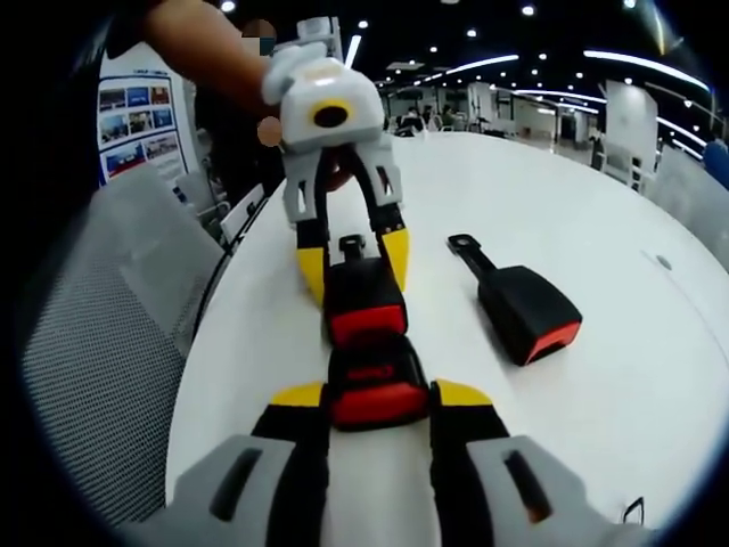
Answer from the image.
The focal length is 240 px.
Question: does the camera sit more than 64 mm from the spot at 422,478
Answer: Yep.

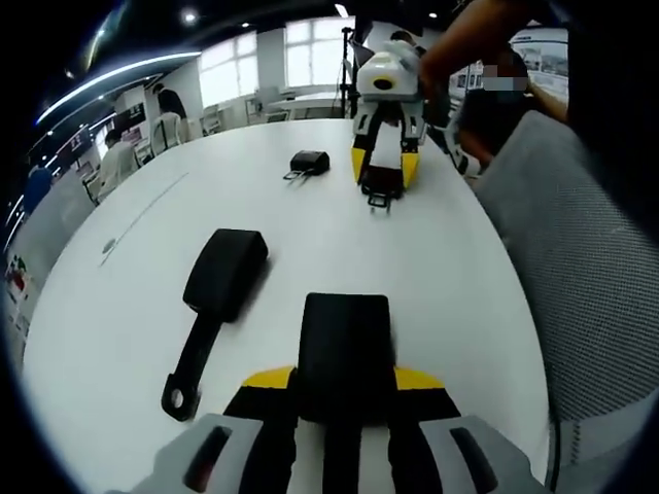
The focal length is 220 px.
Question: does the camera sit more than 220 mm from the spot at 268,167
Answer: Yep.

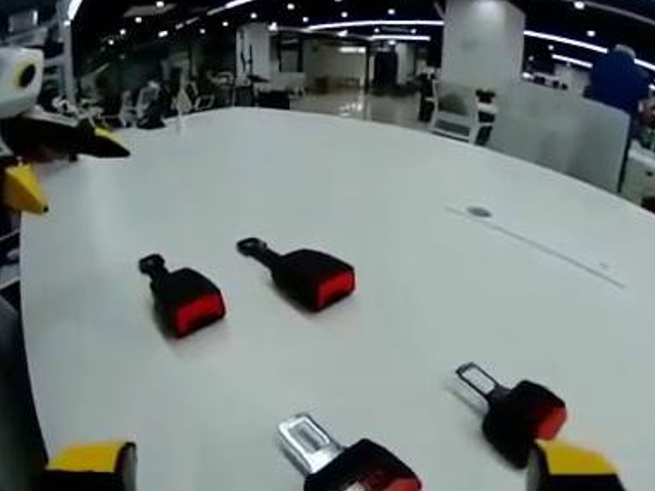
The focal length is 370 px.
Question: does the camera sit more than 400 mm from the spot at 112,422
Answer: Nope.

